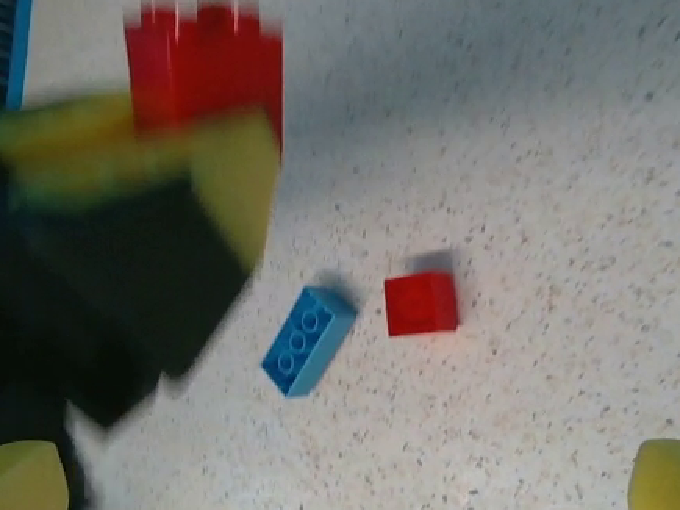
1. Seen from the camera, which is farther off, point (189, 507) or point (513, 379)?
point (189, 507)
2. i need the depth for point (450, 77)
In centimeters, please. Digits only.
34.8
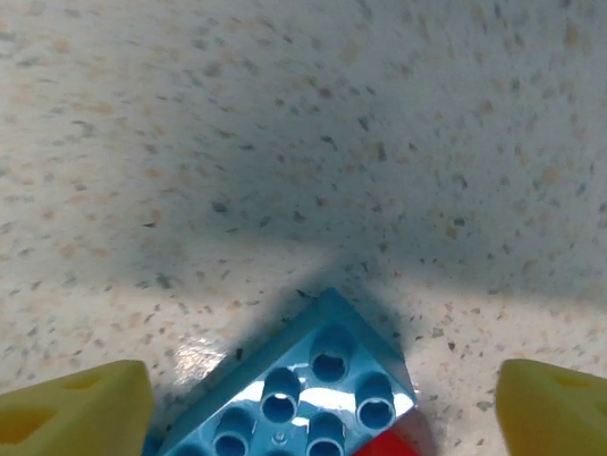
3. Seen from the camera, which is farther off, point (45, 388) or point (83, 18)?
point (83, 18)
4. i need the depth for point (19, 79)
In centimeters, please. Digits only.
11.6
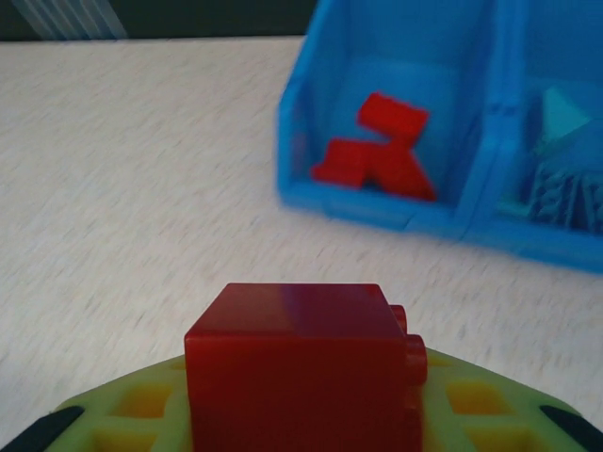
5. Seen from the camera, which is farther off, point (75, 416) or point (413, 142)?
point (413, 142)
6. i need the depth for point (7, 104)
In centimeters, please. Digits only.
46.4
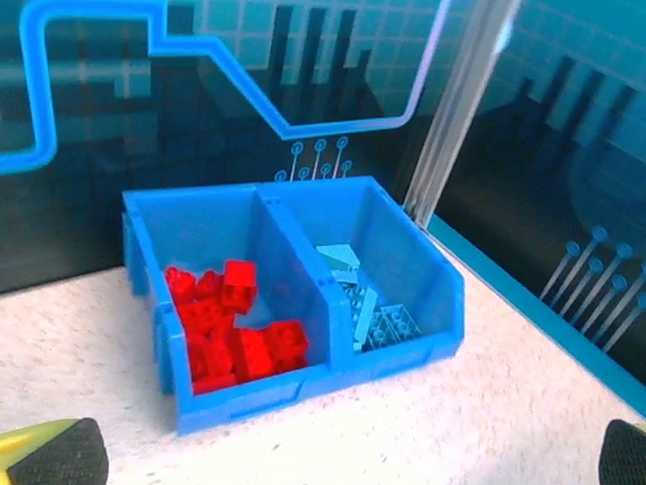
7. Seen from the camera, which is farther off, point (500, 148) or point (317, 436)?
point (500, 148)
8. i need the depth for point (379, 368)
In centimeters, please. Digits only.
51.2
